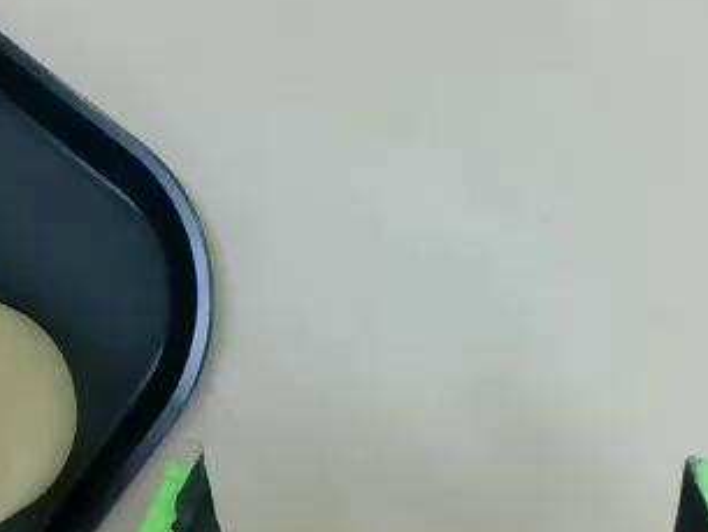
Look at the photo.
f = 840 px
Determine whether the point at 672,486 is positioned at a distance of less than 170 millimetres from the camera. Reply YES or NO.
NO
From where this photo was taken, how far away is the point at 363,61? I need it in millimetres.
I'd estimate 264 millimetres.
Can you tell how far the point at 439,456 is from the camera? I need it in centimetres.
Close to 24.8 centimetres.
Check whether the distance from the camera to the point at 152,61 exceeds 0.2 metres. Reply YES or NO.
YES
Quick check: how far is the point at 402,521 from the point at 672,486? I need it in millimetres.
They're about 87 millimetres apart.
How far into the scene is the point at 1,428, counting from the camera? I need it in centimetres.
Around 17.0 centimetres.
